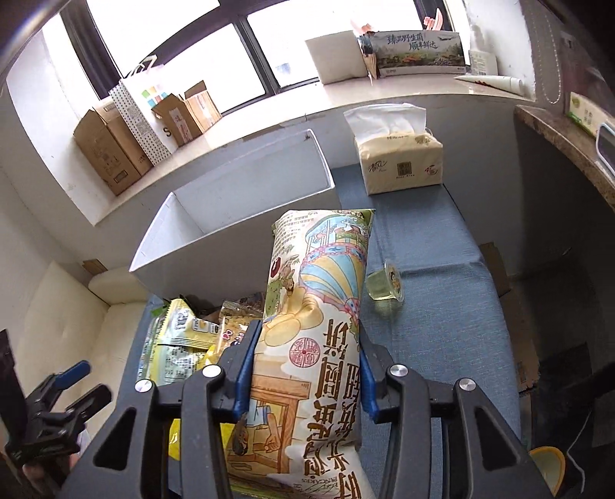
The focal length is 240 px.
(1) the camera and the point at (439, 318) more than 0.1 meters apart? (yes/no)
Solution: Yes.
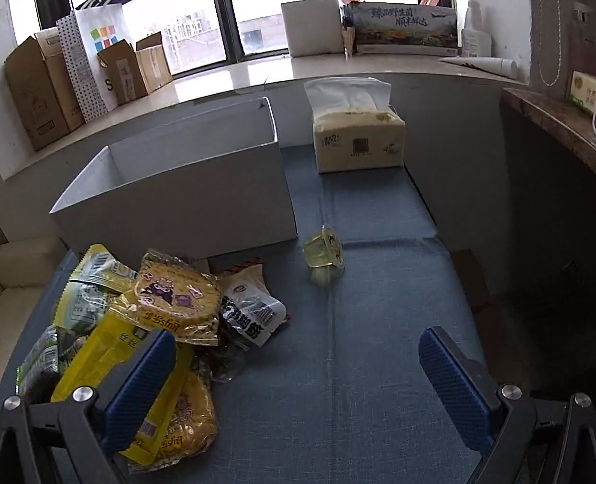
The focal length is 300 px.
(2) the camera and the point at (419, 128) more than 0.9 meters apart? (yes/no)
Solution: No.
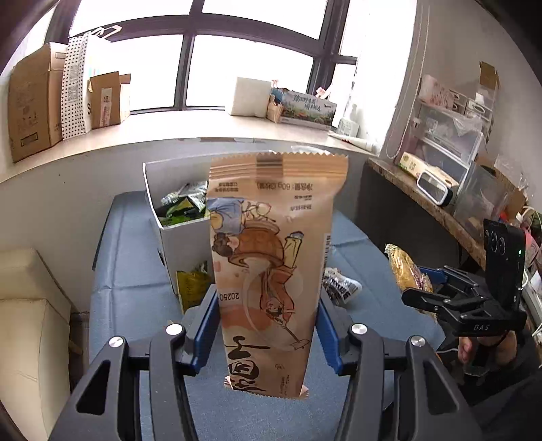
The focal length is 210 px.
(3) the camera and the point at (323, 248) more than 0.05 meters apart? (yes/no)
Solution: Yes.
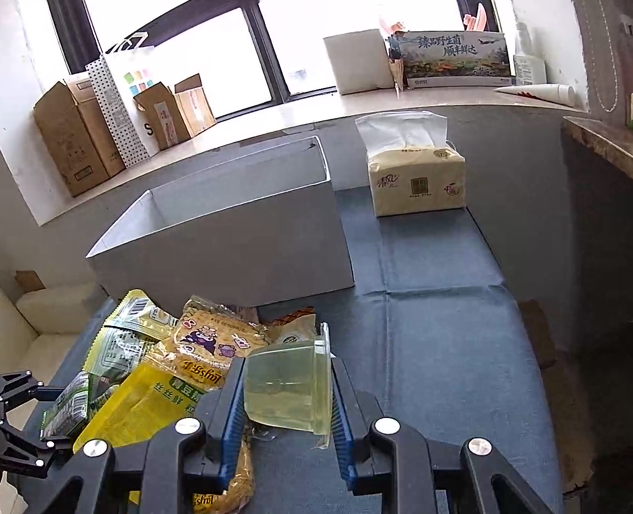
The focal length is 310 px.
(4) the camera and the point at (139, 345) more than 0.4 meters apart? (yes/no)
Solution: No.
